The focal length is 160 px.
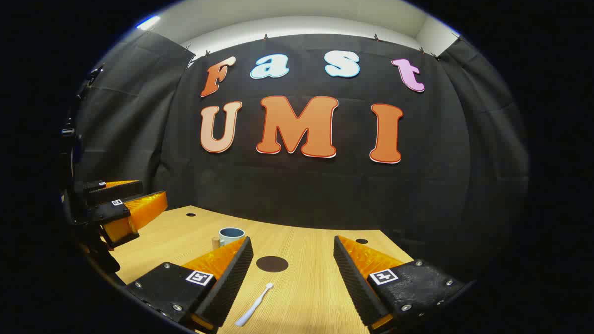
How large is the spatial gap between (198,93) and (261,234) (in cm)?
108.0

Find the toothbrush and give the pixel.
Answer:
(255, 305)

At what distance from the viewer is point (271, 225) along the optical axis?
0.703 meters

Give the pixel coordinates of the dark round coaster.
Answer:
[272,263]

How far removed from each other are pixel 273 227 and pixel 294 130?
512 mm

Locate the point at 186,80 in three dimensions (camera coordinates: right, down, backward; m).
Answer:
(-0.843, -0.765, -0.818)

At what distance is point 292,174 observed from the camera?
2.327 ft

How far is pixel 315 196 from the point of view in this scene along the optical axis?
0.692 meters

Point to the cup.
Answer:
(231,234)

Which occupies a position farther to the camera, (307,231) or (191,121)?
(191,121)

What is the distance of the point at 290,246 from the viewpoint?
1.639 feet

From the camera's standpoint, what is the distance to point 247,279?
11.23 inches

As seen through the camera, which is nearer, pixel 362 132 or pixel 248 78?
pixel 362 132

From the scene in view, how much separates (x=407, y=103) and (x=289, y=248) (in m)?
0.895

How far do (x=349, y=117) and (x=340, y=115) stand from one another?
0.043m

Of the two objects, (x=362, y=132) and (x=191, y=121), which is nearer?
(x=362, y=132)

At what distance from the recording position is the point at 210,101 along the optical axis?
2.649 feet

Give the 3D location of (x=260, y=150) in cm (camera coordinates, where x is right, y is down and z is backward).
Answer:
(-17.4, -9.0, -73.5)

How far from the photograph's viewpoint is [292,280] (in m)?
0.303

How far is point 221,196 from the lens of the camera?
79.2 cm
